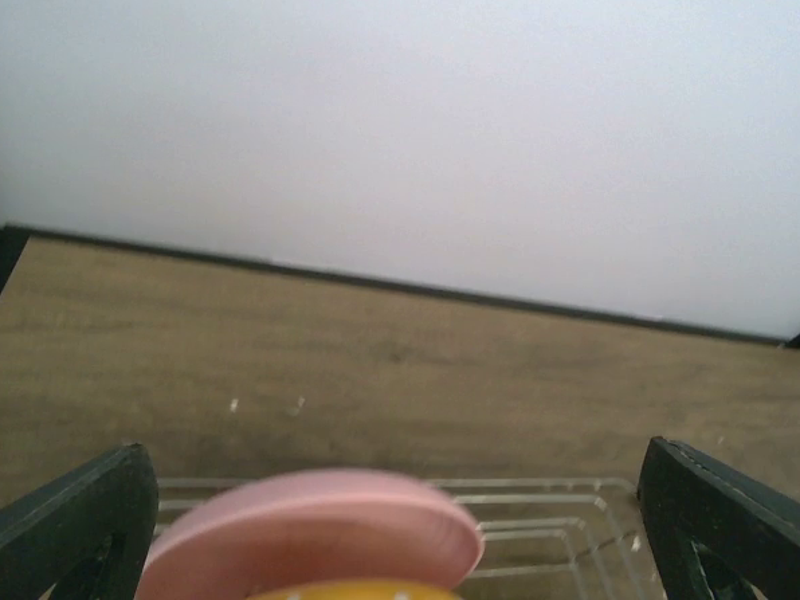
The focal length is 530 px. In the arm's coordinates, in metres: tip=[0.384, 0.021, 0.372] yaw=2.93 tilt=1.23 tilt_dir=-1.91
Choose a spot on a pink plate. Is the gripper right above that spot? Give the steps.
Pink plate: at (310, 534)
Going straight down, the gripper lands: below the picture
Error right in the picture ≈ 0.027 m
Error up in the picture ≈ 0.069 m
Picture right, in the arm's axes = (cos(yaw), sin(yaw)) = (cos(2.93), sin(2.93)) = (-0.978, 0.210)
Picture up, in the arm's axes = (-sin(yaw), cos(yaw)) = (-0.210, -0.978)
Move = error right · picture right + error up · picture up = 0.027 · (-0.978, 0.210) + 0.069 · (-0.210, -0.978) = (-0.041, -0.062) m
Goal = tip + move = (0.384, 0.021) + (-0.041, -0.062) = (0.343, -0.041) m
Distance to move = √((-0.041)² + (-0.062)²) = 0.074 m
Lined up (within 0.02 m)? 0.074 ≥ 0.02, so no
